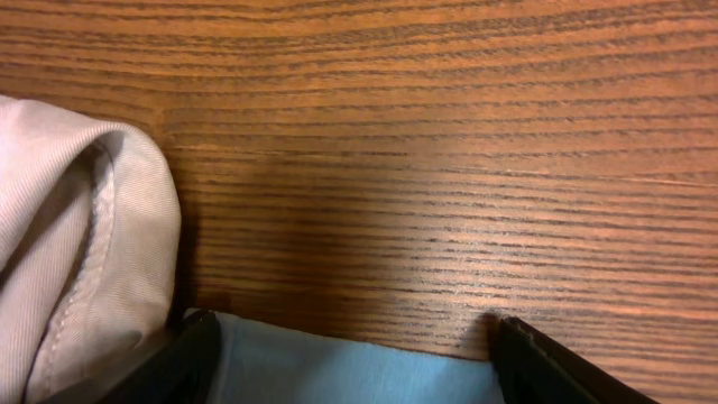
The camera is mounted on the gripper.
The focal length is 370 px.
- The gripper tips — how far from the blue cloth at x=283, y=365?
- The fingertips are 24 mm from the blue cloth at x=283, y=365.
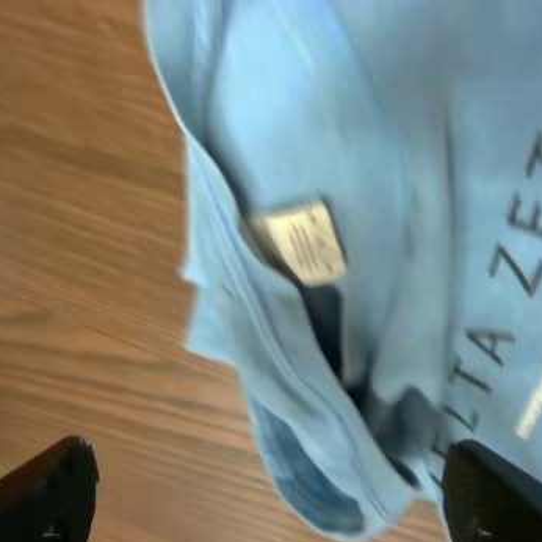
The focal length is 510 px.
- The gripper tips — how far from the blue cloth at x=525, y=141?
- The fingertips are 109 mm from the blue cloth at x=525, y=141.
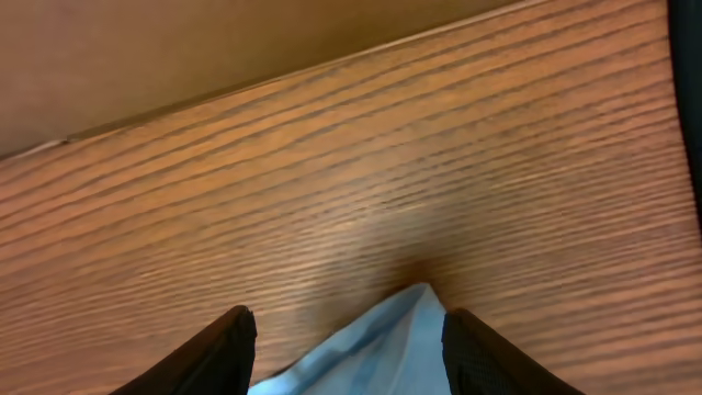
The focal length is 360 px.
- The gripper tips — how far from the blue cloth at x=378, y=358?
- The fingertips are 71 mm from the blue cloth at x=378, y=358.
